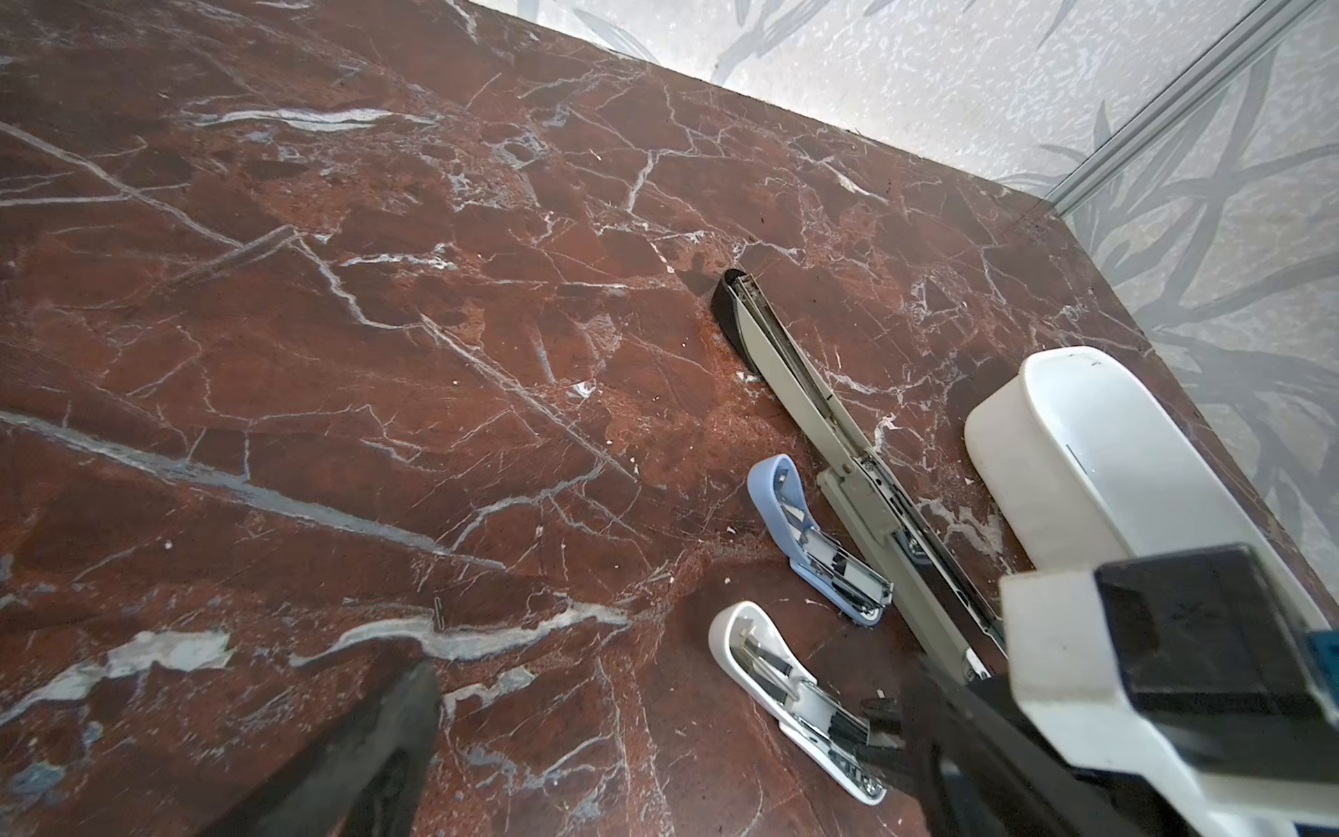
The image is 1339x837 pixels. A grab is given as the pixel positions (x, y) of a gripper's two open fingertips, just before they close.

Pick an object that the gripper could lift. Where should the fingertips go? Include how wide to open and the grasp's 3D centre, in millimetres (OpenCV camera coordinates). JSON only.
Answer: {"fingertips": [[792, 588], [817, 516]], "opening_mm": 46, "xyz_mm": [76, 69, 259]}

